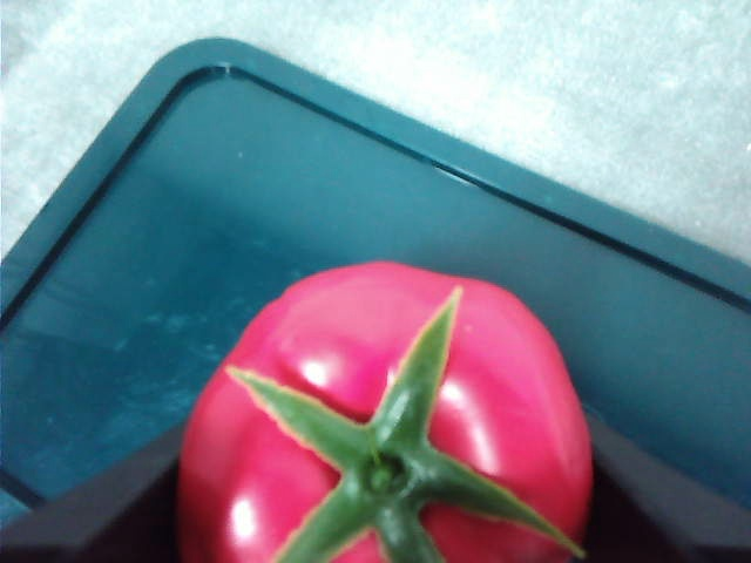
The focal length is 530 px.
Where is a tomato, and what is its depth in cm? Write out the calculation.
Pixel: (337, 340)
Opposite edges: (193, 412), (582, 412)
Size in pixels = 582 - 193 = 389 px
Physical size ≈ 5.9 cm
Distance from the camera = focal length × physical size / size in pixels = 530 × 5.9 / 389 = 8.0 cm
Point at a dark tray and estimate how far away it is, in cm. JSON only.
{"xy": [243, 176], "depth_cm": 16.9}
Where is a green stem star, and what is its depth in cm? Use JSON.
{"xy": [394, 474], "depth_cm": 6.7}
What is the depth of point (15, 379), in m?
0.155
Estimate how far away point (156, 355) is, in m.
0.154
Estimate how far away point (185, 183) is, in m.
0.170
